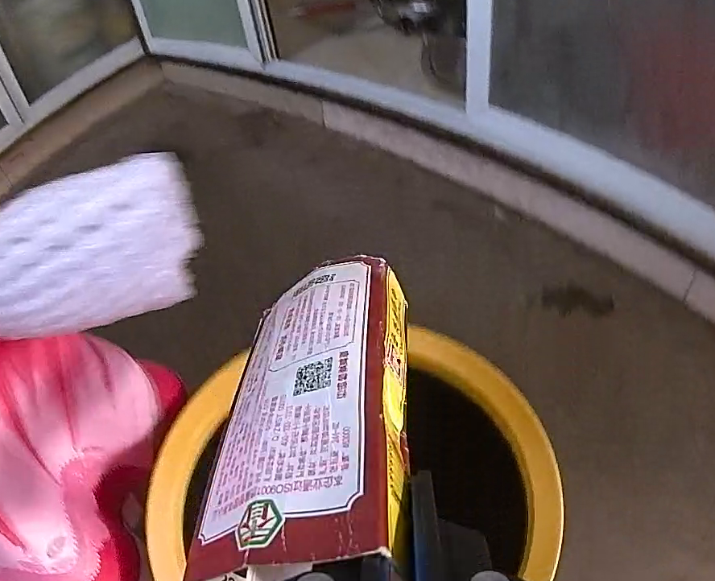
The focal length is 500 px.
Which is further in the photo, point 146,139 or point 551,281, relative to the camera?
point 146,139

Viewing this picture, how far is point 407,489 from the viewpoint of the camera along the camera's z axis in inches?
4.45

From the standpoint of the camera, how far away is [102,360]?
0.302 metres

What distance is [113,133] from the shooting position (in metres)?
1.260

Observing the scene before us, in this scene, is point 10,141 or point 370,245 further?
point 10,141

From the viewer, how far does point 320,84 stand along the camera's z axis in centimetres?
95.7

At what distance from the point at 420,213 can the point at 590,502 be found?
54.0 centimetres

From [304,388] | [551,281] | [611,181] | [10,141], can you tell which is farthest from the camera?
[10,141]

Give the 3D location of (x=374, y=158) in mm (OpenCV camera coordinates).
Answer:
(31, -262, 962)

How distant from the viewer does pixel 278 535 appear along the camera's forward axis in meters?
0.098

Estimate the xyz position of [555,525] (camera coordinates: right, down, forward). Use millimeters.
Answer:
(121, 142, 262)

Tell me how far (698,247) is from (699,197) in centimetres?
6.8

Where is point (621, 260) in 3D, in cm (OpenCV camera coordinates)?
(41.6, -5.9, 71.1)

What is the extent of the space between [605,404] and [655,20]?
1.622ft

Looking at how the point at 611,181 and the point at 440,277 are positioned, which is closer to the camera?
the point at 611,181

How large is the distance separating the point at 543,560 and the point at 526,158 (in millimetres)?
594

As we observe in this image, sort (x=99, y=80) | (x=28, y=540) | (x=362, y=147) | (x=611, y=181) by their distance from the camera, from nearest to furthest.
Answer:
(x=28, y=540)
(x=611, y=181)
(x=362, y=147)
(x=99, y=80)

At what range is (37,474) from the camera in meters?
0.249

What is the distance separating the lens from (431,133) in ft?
2.764

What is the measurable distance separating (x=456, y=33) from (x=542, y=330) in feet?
1.763

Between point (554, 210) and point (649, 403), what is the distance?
34.7 centimetres

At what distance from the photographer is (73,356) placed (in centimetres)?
28.0

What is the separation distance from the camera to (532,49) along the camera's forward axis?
1.946ft
